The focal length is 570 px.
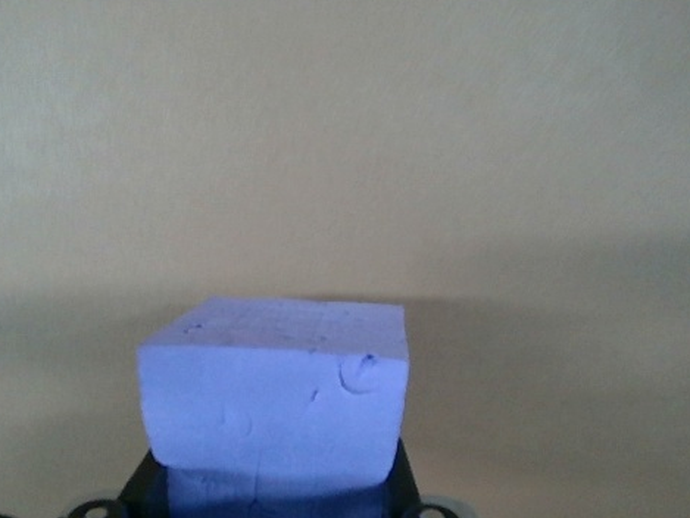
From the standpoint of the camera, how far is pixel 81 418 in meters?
0.231

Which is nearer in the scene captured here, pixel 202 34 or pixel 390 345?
pixel 390 345

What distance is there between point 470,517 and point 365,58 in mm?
180

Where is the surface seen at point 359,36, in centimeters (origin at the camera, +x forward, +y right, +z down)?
(21.0, 0.5, -8.2)

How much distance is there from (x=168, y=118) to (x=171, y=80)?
0.047 feet

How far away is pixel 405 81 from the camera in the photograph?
0.212 meters

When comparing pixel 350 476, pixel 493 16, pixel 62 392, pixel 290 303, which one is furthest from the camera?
pixel 62 392

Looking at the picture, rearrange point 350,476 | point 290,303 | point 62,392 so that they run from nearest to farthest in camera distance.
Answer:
point 350,476 → point 290,303 → point 62,392

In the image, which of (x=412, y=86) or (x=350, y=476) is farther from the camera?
(x=412, y=86)

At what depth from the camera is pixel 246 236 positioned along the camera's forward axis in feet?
0.722

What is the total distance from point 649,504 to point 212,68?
0.793 ft

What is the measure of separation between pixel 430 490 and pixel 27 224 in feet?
0.640

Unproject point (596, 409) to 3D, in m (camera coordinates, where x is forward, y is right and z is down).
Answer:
(0.227, 0.098, 0.059)

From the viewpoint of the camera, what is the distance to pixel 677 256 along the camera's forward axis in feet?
0.718

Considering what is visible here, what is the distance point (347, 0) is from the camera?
0.684 ft

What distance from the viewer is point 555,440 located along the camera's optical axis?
0.750 ft

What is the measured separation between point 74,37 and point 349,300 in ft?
0.479

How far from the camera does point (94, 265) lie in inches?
8.77

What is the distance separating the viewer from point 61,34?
21.2 centimetres

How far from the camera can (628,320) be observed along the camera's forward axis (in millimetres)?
222

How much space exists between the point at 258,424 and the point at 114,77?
6.09 inches

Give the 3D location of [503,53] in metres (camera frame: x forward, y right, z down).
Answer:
(0.210, 0.057, -0.074)

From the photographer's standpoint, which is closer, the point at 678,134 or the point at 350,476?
the point at 350,476
